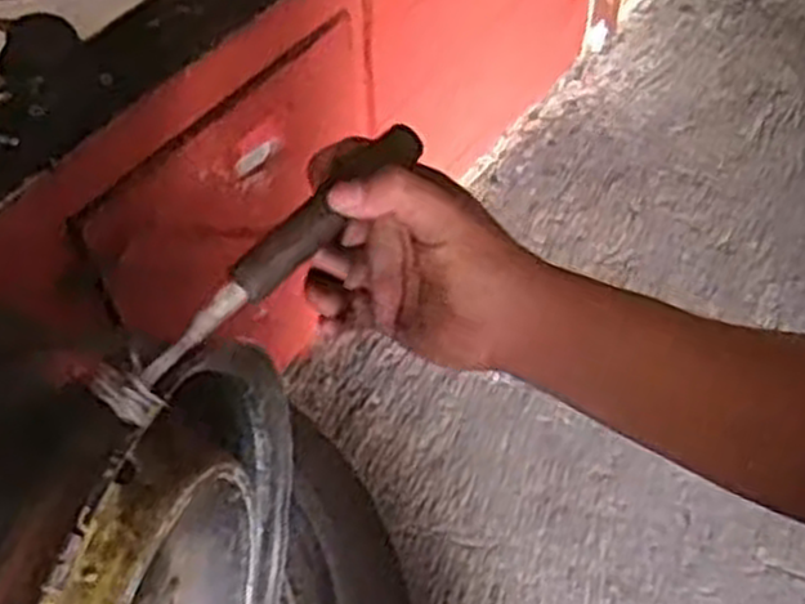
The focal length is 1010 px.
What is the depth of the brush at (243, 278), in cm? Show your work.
Edges: (111, 410), (403, 125)
True size across the line of sight ≈ 17.7 cm
Size in pixels = √((403 - 111)² + (410 - 125)²) = 408 px
Depth = focal length × true size / size in pixels = 1010 × 17.7 / 408 = 43.8 cm
